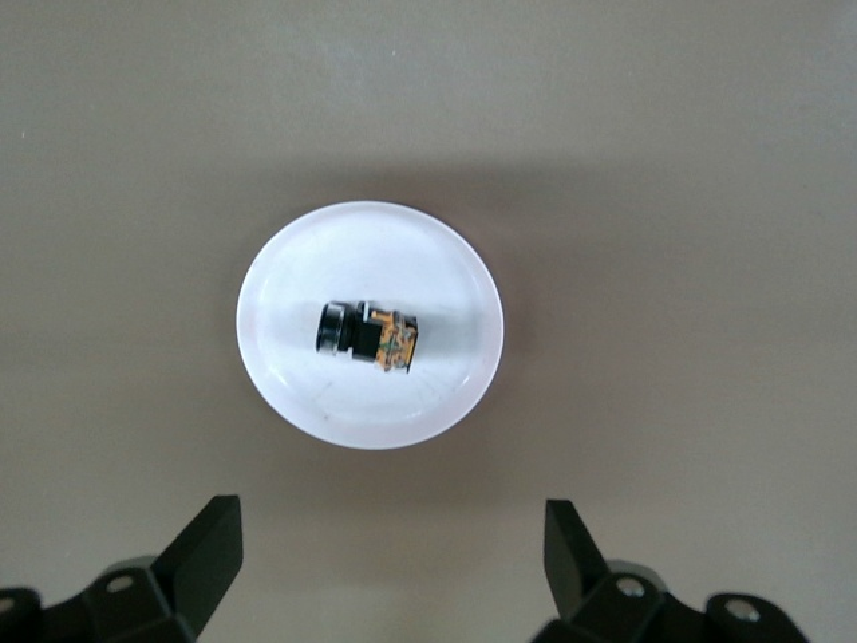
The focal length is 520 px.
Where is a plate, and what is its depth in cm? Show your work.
Location: (388, 255)
Edges: (237, 324), (502, 324)
Apparent span = 502 - 237 = 265 px
Actual span ~ 18.3 cm
Distance = focal length * actual span / apparent span = 520 * 18.3 / 265 = 35.9 cm
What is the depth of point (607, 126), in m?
0.331
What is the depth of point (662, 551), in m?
0.456
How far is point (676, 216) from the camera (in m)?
0.352
